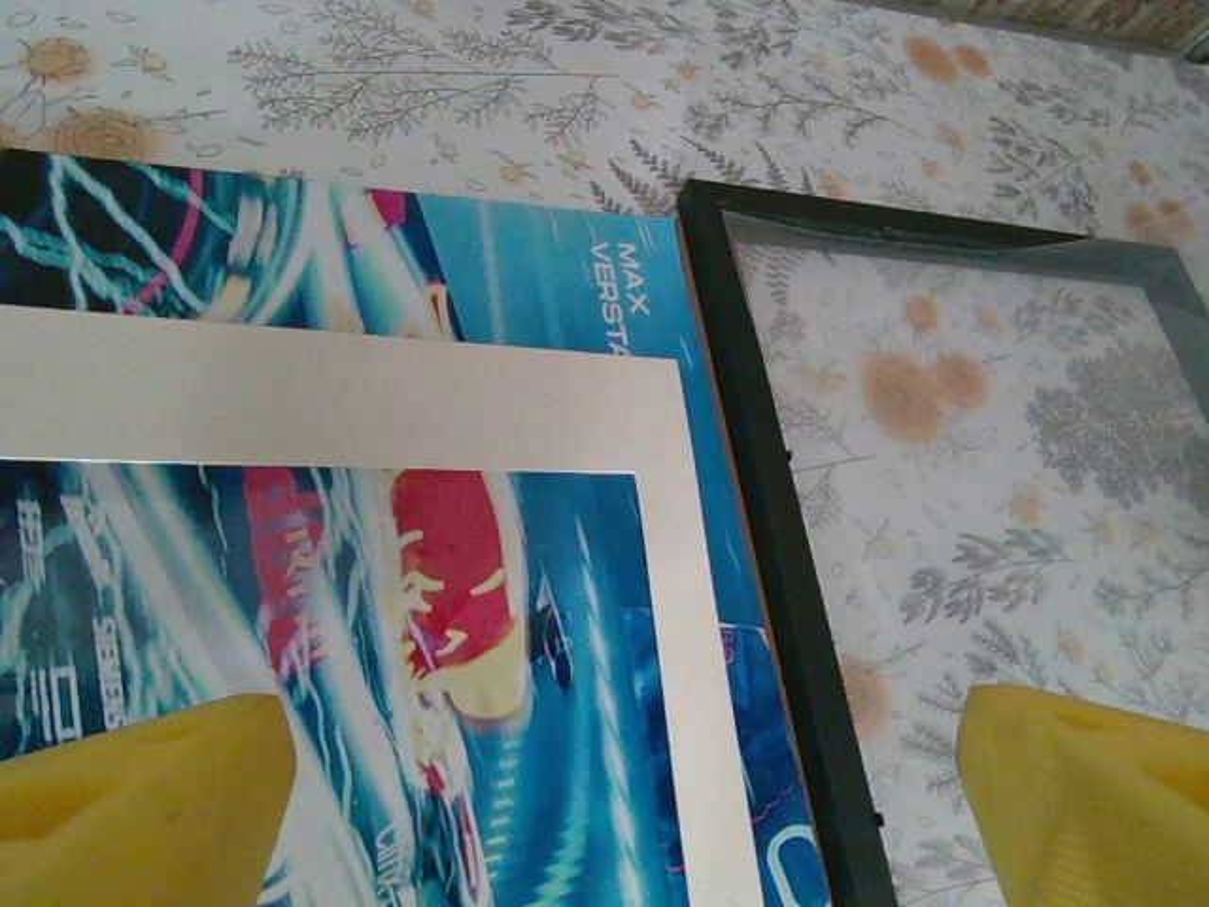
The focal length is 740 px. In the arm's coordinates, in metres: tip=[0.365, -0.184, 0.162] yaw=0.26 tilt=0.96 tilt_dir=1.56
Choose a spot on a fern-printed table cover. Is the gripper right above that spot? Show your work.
Fern-printed table cover: pixel (556, 102)
Spot straight below the gripper: (453, 776)
Error right in the picture ≈ 0.022 m
Error up in the picture ≈ 0.284 m
Picture right, in the arm's axes = (cos(yaw), sin(yaw)) = (cos(0.26), sin(0.26)) = (0.966, 0.257)
Picture up, in the arm's axes = (-sin(yaw), cos(yaw)) = (-0.257, 0.966)
Move = error right × picture right + error up × picture up = 0.022 × (0.966, 0.257) + 0.284 × (-0.257, 0.966) = (-0.052, 0.280) m
Target = tip + move = (0.365, -0.184) + (-0.052, 0.280) = (0.313, 0.096) m
Length of the move = √((-0.052)² + 0.280²) = 0.285 m
Lined up (within 0.02 m)? 0.285 ≥ 0.02, so no
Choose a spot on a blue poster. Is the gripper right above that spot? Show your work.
Blue poster: pixel (99, 235)
Spot straight below the gripper: (453, 776)
Error right in the picture ≈ -0.131 m
Error up in the picture ≈ 0.162 m
Picture right, in the arm's axes = (cos(yaw), sin(yaw)) = (cos(0.26), sin(0.26)) = (0.966, 0.257)
Picture up, in the arm's axes = (-sin(yaw), cos(yaw)) = (-0.257, 0.966)
Move = error right × picture right + error up × picture up = -0.131 × (0.966, 0.257) + 0.162 × (-0.257, 0.966) = (-0.168, 0.123) m
Target = tip + move = (0.365, -0.184) + (-0.168, 0.123) = (0.197, -0.061) m
Length of the move = √((-0.168)² + 0.123²) = 0.208 m
Lined up (within 0.02 m)? 0.208 ≥ 0.02, so no
